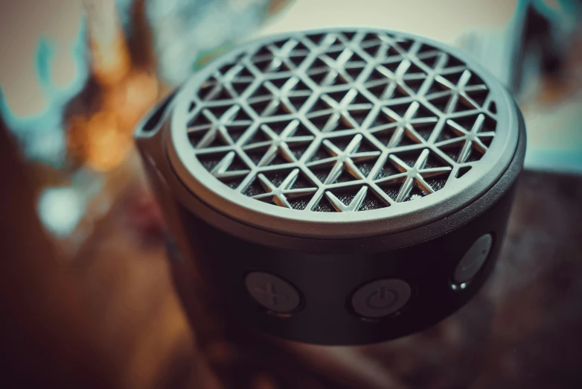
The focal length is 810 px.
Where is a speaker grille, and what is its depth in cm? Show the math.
Pixel: (341, 122)
Edges: (189, 124), (495, 118)
Size in the image = √((495 - 189)² + (124 - 118)²) = 306 px
Real size ≈ 7.6 cm
Depth = focal length × real size / size in the image = 810 × 7.6 / 306 = 20.1 cm
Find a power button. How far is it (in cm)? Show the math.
Pixel: (381, 297)
Edges: (352, 305), (409, 289)
Size in the image = √((409 - 352)² + (305 - 289)²) = 59 px
Real size ≈ 1.3 cm
Depth = focal length × real size / size in the image = 810 × 1.3 / 59 = 17.8 cm
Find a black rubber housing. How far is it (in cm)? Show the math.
Pixel: (334, 270)
Edges: (173, 273), (495, 261)
Size in the image = √((495 - 173)² + (273 - 261)²) = 322 px
Real size ≈ 7.2 cm
Depth = focal length × real size / size in the image = 810 × 7.2 / 322 = 18.1 cm
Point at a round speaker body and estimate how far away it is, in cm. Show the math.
Pixel: (338, 180)
Edges: (153, 183), (516, 174)
Size in the image = √((516 - 153)² + (183 - 174)²) = 363 px
Real size ≈ 8.5 cm
Depth = focal length × real size / size in the image = 810 × 8.5 / 363 = 19.0 cm
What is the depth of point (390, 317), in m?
0.186
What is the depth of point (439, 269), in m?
0.179
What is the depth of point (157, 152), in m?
0.200
